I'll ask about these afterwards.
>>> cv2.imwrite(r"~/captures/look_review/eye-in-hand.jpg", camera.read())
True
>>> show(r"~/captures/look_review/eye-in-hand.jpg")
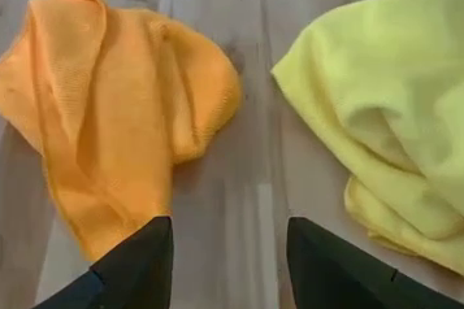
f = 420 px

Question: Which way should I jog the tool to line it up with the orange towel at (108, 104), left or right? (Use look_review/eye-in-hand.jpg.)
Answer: Left, I think.

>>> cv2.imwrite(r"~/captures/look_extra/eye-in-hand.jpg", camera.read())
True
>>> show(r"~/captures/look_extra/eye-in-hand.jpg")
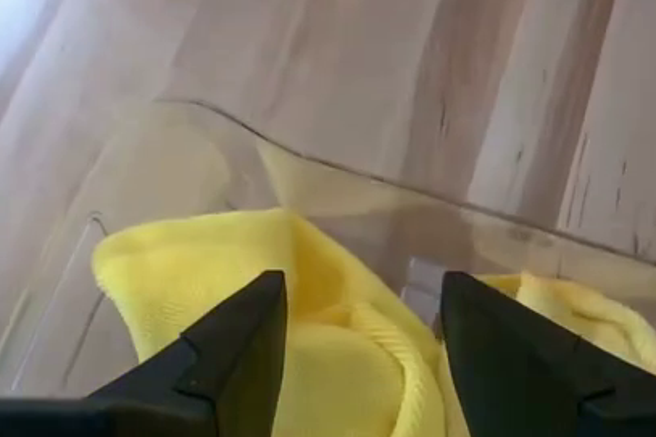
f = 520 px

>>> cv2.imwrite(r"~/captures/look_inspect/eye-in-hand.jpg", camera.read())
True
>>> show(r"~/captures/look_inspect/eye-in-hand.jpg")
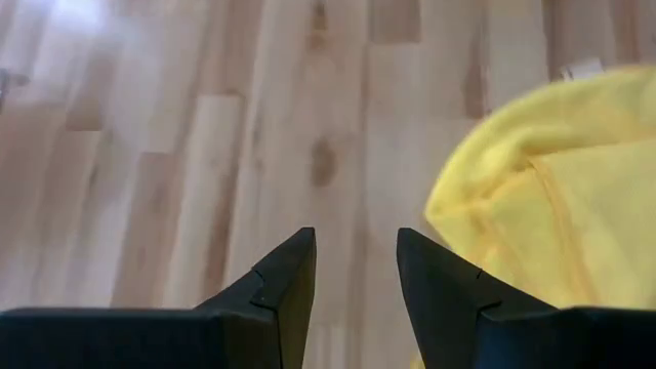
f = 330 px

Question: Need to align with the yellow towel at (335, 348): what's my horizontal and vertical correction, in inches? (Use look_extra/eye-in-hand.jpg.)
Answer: About 0.2 inches to the left and 2.1 inches down.

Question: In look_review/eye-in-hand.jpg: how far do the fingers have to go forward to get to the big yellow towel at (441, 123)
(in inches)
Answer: That'd be 5.2 inches.

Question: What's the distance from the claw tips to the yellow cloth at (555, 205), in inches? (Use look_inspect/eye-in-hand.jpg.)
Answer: About 5.1 inches straight-line.

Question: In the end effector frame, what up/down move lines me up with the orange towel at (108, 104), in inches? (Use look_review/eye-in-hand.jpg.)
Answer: Target offset 0.1 inches up.

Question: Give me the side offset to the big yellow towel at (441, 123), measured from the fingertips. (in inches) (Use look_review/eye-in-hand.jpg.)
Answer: Around 5.0 inches to the right.

